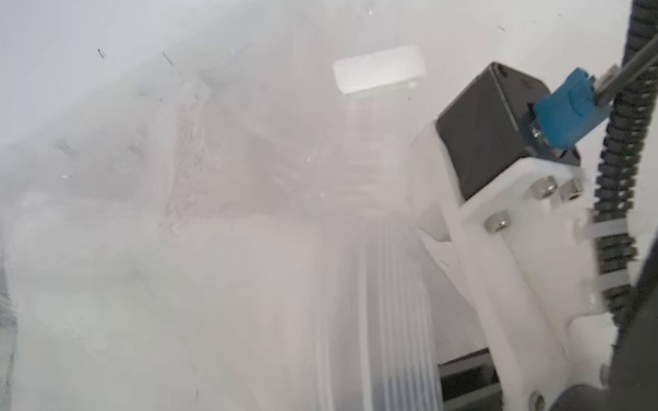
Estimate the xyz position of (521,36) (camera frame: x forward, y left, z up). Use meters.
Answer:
(0.282, -0.109, 0.087)

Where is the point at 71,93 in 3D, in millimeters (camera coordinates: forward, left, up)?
(316, 150, 60)

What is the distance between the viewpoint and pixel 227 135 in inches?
11.00

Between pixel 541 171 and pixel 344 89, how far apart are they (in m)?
0.170

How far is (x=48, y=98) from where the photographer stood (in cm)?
31.8

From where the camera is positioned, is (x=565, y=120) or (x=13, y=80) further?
(x=13, y=80)

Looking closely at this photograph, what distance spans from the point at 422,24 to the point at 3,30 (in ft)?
0.859

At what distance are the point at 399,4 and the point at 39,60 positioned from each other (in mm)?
221

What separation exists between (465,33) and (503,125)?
17.2 centimetres

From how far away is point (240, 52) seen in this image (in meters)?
0.306

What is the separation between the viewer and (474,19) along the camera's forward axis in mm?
291

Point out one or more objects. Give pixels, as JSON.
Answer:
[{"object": "vacuum bag", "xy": [395, 382]}]

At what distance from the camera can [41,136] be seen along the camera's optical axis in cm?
30.8

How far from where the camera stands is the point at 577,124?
0.417 ft

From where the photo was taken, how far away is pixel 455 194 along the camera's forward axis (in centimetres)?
14.4

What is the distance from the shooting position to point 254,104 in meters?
0.289
